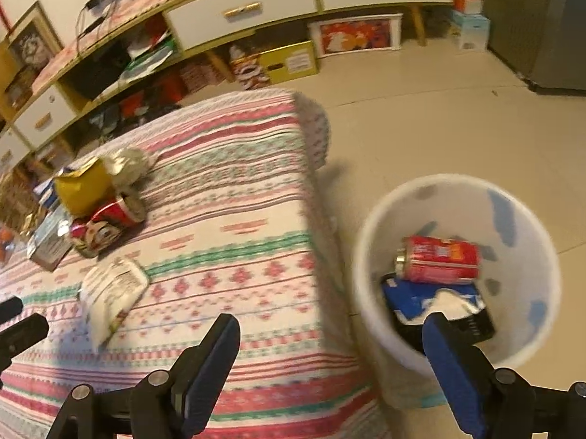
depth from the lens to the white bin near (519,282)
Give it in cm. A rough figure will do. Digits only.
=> 27
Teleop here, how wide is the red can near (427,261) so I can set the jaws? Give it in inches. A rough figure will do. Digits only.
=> 2
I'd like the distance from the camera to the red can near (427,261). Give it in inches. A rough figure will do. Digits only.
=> 12
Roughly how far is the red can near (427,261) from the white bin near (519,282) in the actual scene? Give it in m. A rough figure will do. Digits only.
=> 0.11
